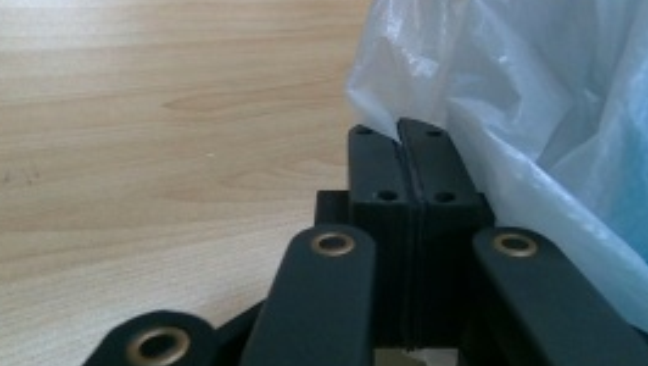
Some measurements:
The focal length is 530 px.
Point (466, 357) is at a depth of 3 inches.
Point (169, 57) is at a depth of 13 inches.
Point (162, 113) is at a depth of 11 inches.
